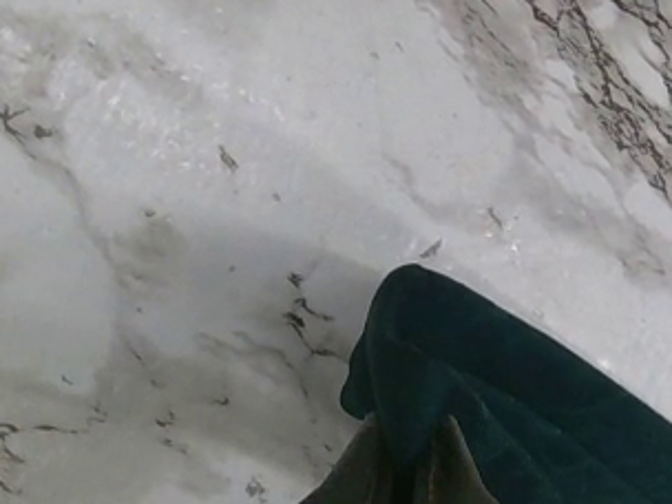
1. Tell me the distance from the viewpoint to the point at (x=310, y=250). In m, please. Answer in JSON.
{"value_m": 0.220}
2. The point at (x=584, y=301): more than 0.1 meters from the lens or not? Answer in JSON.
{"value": true}
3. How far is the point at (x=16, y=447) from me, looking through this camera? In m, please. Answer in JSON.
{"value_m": 0.209}
